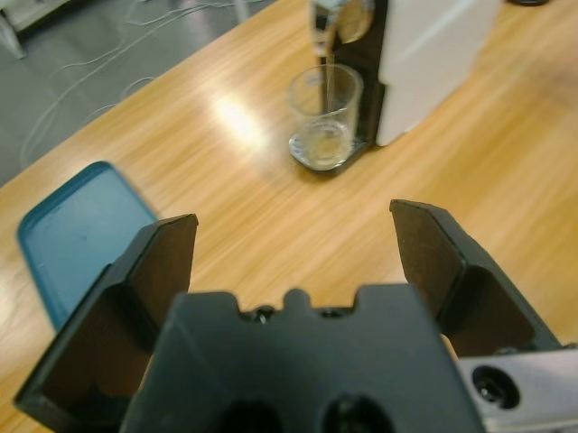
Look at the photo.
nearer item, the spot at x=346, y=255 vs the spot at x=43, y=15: the spot at x=346, y=255
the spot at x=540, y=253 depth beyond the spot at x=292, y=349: 9.1 inches
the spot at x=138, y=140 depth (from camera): 17.1 inches
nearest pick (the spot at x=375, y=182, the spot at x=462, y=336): the spot at x=462, y=336
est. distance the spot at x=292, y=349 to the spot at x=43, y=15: 156.6 inches
